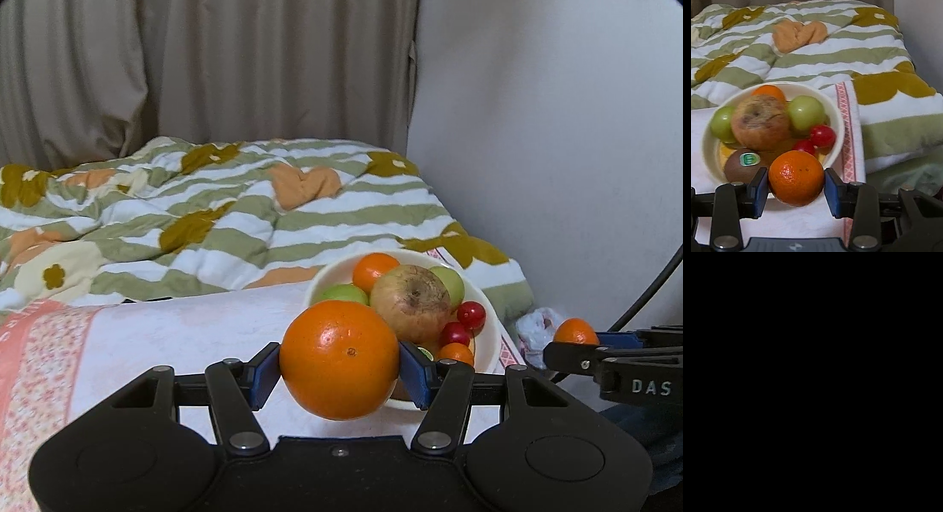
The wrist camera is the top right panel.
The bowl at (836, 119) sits 31.6 cm from the camera.
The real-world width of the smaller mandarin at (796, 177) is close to 3.1 cm.
